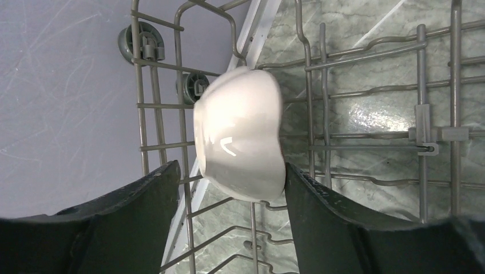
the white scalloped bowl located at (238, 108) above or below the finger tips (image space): above
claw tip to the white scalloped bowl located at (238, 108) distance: 4.3 centimetres
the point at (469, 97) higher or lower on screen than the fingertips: higher
